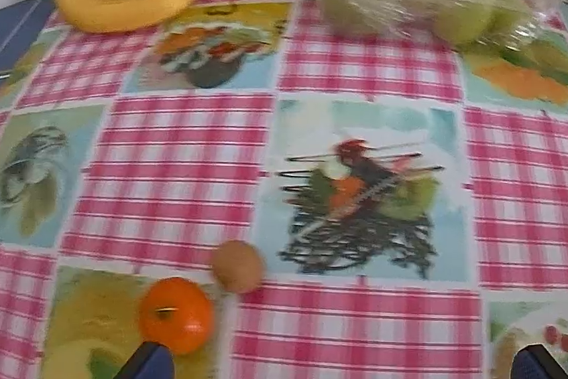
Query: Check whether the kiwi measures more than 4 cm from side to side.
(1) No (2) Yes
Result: 1
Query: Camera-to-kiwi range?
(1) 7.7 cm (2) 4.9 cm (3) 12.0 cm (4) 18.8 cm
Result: 4
